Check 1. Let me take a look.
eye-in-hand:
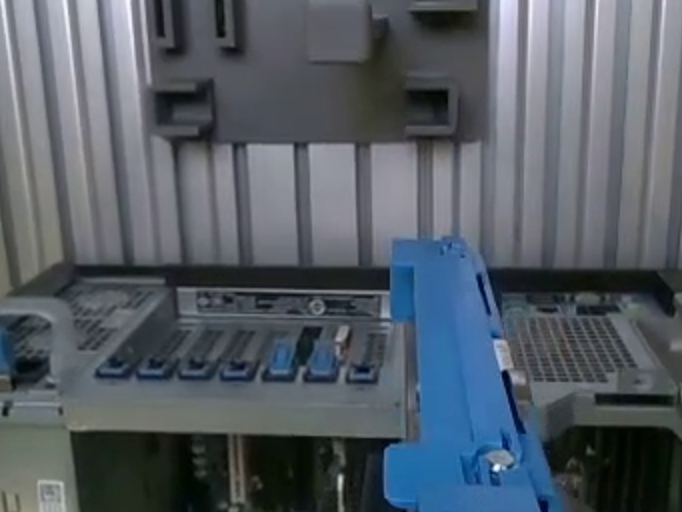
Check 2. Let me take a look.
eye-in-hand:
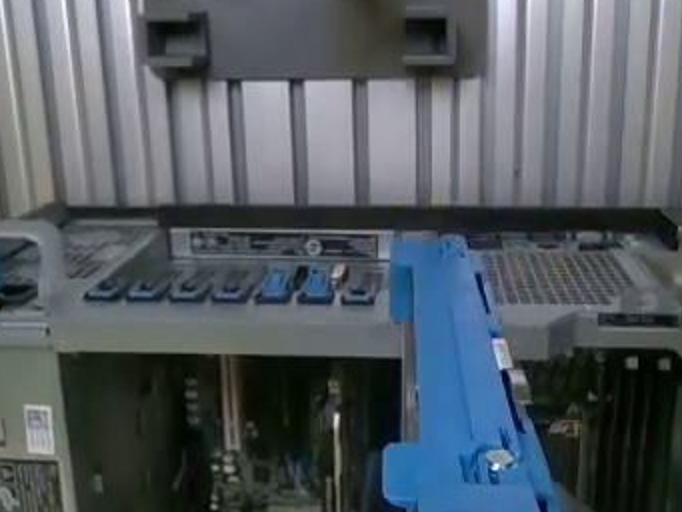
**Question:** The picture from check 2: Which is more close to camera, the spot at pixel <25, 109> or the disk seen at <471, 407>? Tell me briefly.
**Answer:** The disk seen at <471, 407> is closest.

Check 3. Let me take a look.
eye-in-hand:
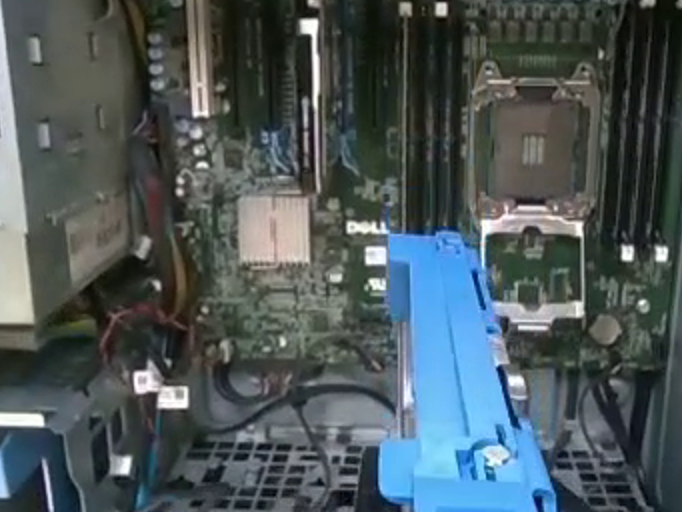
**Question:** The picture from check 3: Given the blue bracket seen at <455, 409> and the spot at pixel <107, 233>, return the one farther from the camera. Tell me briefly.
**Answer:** The spot at pixel <107, 233> is the farther one.

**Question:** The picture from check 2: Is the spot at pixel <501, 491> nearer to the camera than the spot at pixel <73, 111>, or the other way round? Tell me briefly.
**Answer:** Looks like the spot at pixel <501, 491>.

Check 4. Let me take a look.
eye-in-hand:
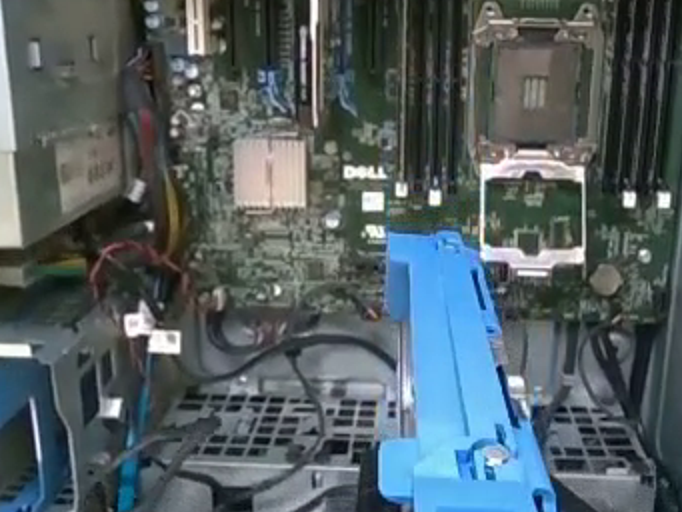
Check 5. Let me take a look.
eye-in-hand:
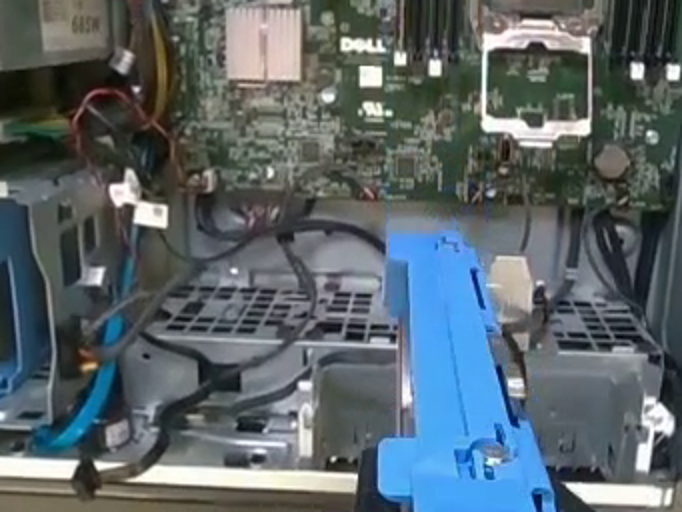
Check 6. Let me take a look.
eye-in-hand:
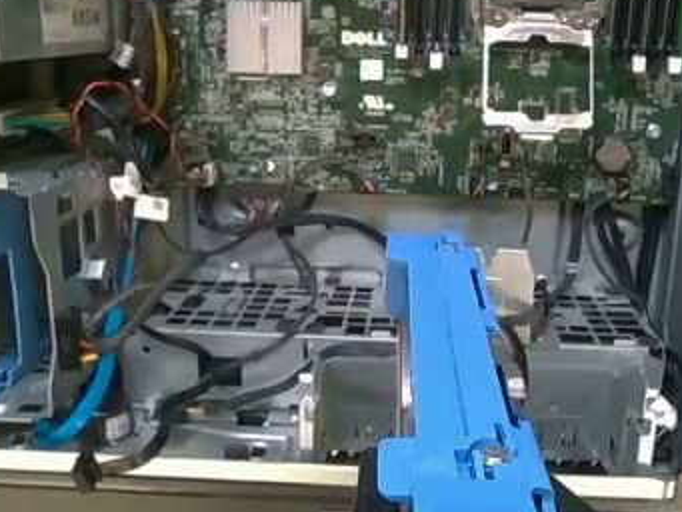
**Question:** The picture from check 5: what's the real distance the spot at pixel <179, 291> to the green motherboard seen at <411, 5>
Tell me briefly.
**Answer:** Around 22.9 cm, point to point.

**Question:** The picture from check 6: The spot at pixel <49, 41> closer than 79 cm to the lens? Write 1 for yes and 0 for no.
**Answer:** 1

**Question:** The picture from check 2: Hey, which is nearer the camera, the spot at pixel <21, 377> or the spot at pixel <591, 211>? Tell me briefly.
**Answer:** The closer one is the spot at pixel <21, 377>.

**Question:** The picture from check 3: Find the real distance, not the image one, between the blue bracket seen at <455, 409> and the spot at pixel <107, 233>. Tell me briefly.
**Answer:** My estimate is 34.5 cm.

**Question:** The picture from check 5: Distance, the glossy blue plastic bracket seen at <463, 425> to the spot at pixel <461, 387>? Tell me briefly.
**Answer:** Around 1.4 cm.

